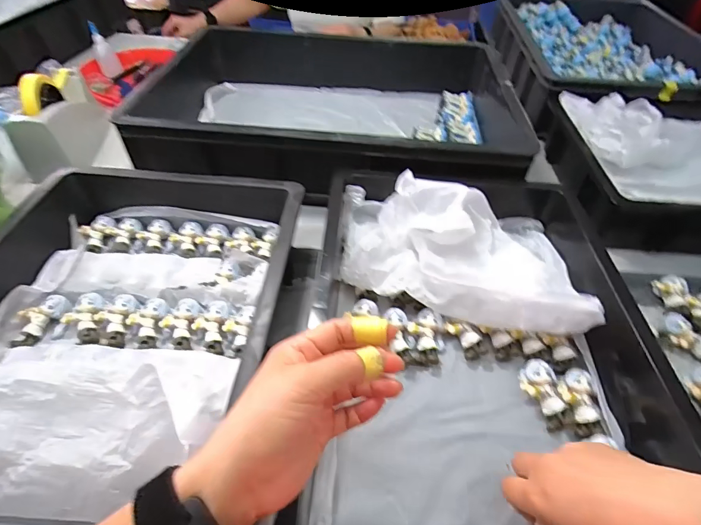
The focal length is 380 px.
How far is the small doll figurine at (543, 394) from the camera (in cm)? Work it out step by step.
Edge pixels: (523, 365), (564, 424)
Real span ~ 7.2 cm
Apparent span = sqrt((564 - 523)**2 + (424 - 365)**2) = 72 px
Depth = focal length * real span / apparent span = 380 * 7.2 / 72 = 38.0 cm
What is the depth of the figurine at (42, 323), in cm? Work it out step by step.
Edge pixels: (60, 294), (10, 346)
Real span ~ 7.7 cm
Apparent span = sqrt((60 - 10)**2 + (346 - 294)**2) = 72 px
Depth = focal length * real span / apparent span = 380 * 7.7 / 72 = 40.6 cm
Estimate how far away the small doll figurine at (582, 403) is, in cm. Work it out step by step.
Edge pixels: (568, 369), (592, 435)
Real span ~ 6.9 cm
Apparent span = sqrt((592 - 568)**2 + (435 - 369)**2) = 70 px
Depth = focal length * real span / apparent span = 380 * 6.9 / 70 = 37.5 cm
